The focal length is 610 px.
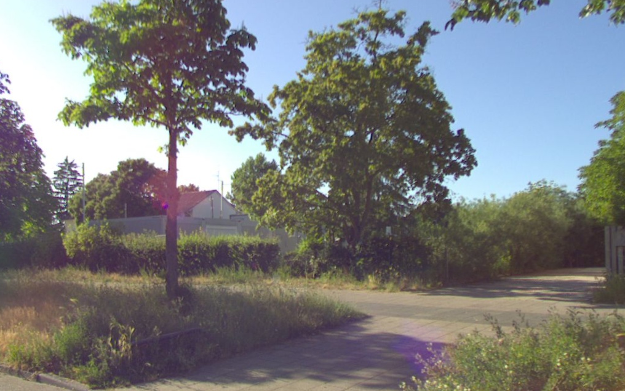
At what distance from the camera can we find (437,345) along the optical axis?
875cm

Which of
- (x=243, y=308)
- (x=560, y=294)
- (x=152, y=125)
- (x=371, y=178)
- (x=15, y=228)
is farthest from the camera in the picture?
(x=15, y=228)

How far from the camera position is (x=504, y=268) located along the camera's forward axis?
21.9 meters

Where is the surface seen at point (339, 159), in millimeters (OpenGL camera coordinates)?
(648, 878, -15991)

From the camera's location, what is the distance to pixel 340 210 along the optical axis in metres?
18.5

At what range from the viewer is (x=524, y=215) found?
75.1ft

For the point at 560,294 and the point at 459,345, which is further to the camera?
the point at 560,294

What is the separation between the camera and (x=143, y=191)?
159 ft

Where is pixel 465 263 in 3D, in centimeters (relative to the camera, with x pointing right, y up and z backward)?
(417, -185, -1773)

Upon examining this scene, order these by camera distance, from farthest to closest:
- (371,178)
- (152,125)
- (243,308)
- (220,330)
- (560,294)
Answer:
(371,178) > (560,294) > (152,125) > (243,308) > (220,330)

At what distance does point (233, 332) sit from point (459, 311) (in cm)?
531

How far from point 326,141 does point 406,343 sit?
855 cm

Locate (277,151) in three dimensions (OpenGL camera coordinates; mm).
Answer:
(-1029, 1234, -17677)

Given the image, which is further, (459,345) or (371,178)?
(371,178)

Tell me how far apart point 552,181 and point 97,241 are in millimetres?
22313

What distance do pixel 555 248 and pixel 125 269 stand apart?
16349 mm

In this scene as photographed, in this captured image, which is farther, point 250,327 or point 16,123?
point 16,123

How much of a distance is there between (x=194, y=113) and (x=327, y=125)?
7252 millimetres

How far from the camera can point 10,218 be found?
35.7 m

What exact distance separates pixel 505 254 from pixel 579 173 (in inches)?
1467

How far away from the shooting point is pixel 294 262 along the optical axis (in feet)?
65.5

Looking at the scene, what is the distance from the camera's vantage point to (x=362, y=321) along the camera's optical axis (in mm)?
10842

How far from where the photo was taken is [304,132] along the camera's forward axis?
55.3 ft
